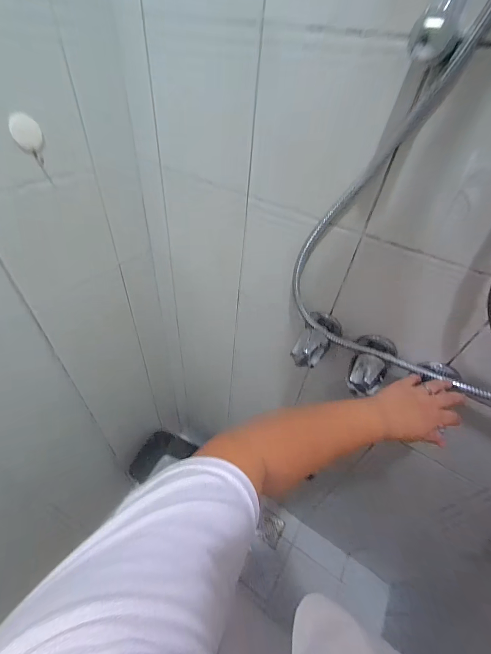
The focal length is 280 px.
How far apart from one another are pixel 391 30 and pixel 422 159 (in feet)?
0.420

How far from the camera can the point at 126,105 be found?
498mm

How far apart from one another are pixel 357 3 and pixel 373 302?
14.32 inches

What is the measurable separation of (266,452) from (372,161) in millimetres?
385

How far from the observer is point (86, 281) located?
0.606 meters

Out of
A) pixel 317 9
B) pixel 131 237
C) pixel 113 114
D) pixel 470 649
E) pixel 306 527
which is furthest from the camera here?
pixel 470 649

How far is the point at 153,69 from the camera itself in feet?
1.472

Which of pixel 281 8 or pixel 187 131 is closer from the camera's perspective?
pixel 281 8

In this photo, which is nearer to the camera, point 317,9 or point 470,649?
point 317,9

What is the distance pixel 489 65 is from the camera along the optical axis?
0.263 metres

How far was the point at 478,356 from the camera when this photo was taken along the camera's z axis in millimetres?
431

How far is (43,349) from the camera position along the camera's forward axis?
0.583 meters

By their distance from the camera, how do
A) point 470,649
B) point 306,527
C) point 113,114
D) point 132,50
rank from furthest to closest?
point 470,649, point 306,527, point 113,114, point 132,50

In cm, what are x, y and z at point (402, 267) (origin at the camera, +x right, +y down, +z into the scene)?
(23.5, -8.9, 42.6)

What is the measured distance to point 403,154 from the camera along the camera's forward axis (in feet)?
1.116

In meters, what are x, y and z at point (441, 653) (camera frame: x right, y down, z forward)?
(0.974, 1.627, 1.411)

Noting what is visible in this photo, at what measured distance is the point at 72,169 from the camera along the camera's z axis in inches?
18.96

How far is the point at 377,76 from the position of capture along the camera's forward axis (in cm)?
31.3

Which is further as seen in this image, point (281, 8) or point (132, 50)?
point (132, 50)

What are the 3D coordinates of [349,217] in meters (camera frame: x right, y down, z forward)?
(0.151, -0.159, 0.413)

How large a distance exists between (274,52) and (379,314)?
0.398 metres

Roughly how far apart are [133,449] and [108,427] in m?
0.174

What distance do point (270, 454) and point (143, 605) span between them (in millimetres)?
217
